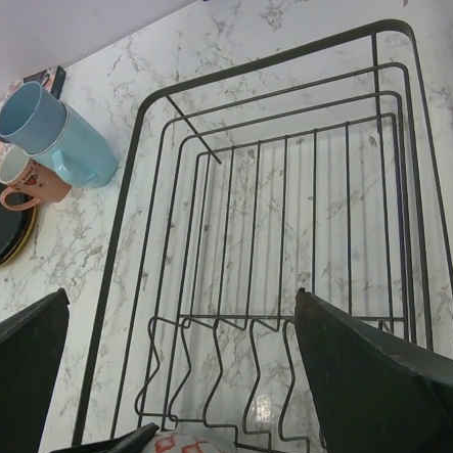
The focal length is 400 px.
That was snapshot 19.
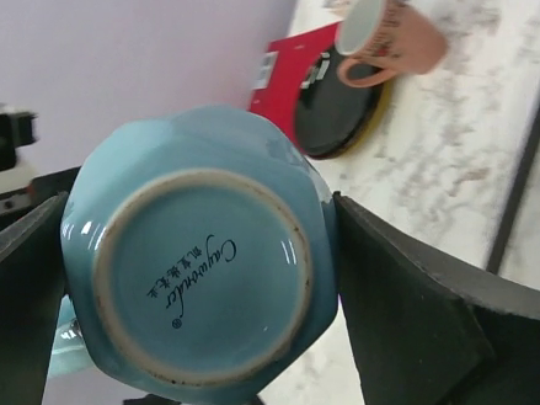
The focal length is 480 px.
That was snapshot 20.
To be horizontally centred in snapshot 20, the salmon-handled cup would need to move left.
